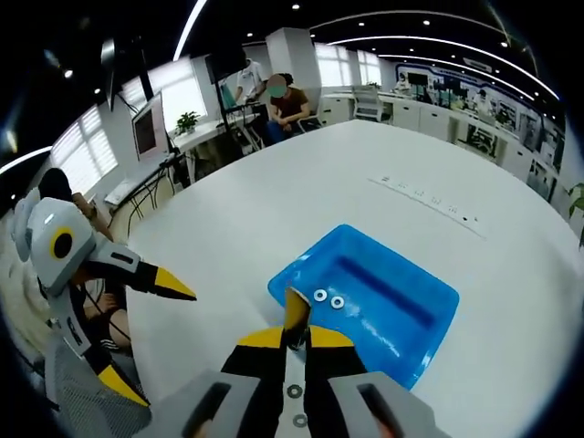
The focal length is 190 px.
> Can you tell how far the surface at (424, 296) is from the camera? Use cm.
It's about 16.7 cm away.
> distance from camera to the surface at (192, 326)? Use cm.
It's 21.5 cm away.
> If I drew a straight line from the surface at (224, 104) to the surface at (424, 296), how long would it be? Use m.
Looks like 1.902 m.
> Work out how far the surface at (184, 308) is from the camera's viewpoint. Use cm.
About 23.7 cm from the camera.
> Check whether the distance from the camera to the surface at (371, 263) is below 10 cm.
No.
